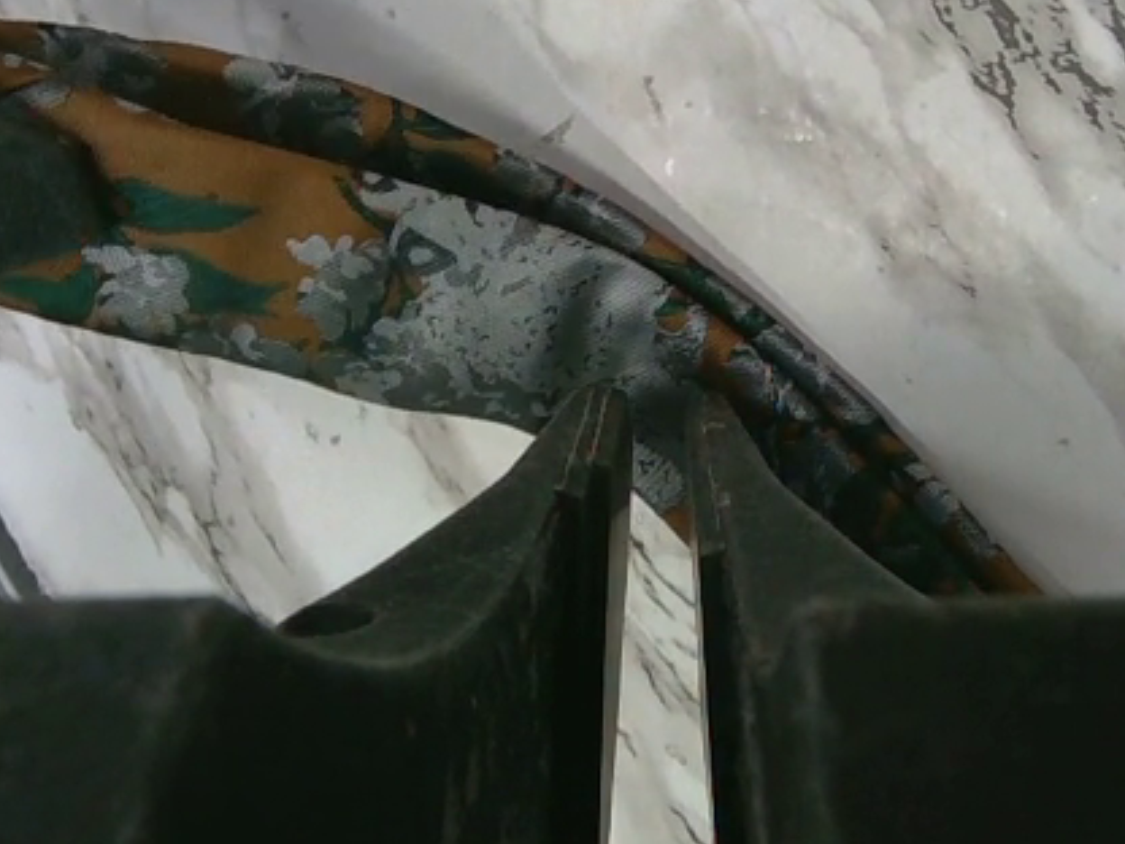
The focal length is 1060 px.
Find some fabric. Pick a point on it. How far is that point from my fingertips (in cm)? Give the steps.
Where the fingertips would meet: pixel (653, 417), depth ≈ 14.9 cm
Fabric: pixel (317, 231), depth ≈ 13.7 cm
Forward = object depth − fingertip depth = 13.7 − 14.9 = -1.2 cm
Right of the fingertips ≈ -4.3 cm
Down from the fingertips ≈ -2.6 cm
Distance = √(forward² + right² + down²) = √((-1.2)² + (-4.3)² + (-2.6)²) = 5.2 cm
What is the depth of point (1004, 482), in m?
0.132
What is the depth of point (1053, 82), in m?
0.120
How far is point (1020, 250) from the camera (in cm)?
12.5
